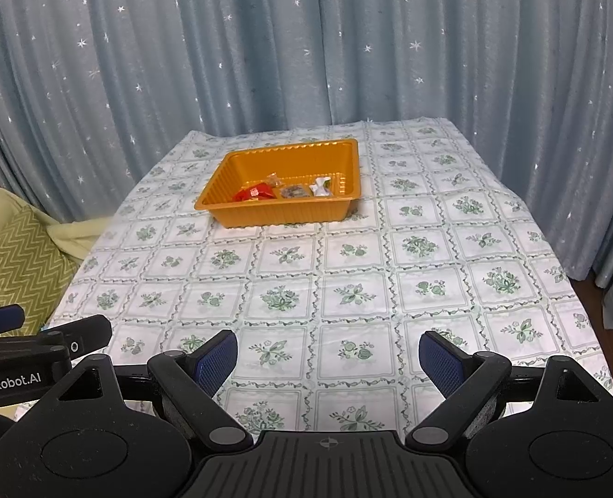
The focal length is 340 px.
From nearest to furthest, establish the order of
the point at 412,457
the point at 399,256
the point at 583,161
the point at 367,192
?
the point at 412,457 < the point at 399,256 < the point at 367,192 < the point at 583,161

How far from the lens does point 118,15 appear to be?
2.419ft

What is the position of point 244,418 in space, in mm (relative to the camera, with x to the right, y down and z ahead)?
(-68, 180, 336)

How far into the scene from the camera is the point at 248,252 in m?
0.549

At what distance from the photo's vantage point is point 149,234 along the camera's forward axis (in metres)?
0.637

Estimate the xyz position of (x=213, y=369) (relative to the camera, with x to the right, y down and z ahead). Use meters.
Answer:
(-0.031, 0.039, 0.106)

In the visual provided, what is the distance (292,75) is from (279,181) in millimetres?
375

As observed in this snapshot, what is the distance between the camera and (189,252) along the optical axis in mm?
574

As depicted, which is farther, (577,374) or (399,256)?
(399,256)

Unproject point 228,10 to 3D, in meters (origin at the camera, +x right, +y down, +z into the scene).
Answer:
(-0.222, -0.649, 0.767)

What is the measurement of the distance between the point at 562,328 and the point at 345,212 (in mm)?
367

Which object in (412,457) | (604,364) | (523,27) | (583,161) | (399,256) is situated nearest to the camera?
(412,457)

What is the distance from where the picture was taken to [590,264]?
115.3cm

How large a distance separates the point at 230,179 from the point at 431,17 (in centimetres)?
65.9

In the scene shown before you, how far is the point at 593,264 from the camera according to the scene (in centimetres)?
117.9

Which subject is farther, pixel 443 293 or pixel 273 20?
pixel 273 20

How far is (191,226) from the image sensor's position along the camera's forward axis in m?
0.633

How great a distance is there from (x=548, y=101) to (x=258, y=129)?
0.893 metres

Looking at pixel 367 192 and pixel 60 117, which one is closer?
pixel 367 192

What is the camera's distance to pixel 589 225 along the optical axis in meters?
1.075

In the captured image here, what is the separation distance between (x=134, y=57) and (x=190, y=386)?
1096 mm

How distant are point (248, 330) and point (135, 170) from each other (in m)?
0.922

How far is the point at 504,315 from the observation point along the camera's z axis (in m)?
0.372
